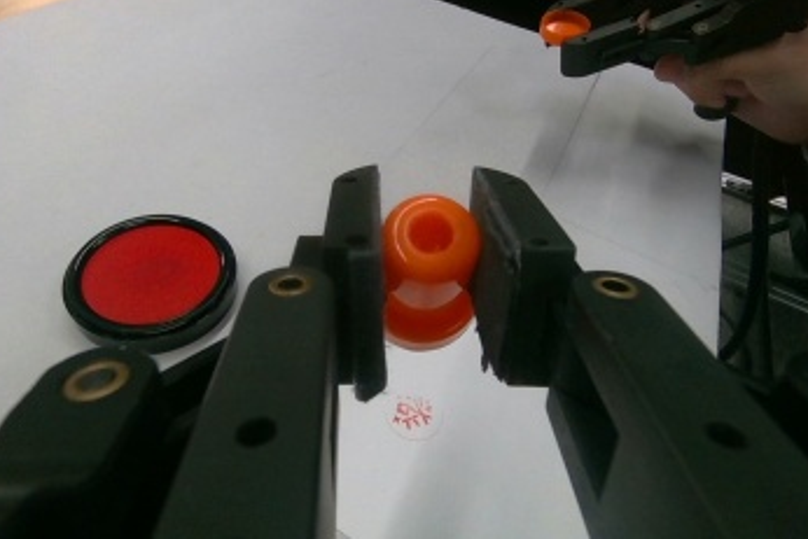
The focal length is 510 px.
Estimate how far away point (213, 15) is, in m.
0.400
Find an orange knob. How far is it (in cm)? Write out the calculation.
Position in the image: (428, 227)
Endpoints: (432, 197), (432, 346)
Size in the image = 346 − 197 = 149 px
True size ≈ 3.0 cm
Depth = focal length × true size / size in the image = 510 × 3.0 / 149 = 10.3 cm
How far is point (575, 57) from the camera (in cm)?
27.5
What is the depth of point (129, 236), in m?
0.226
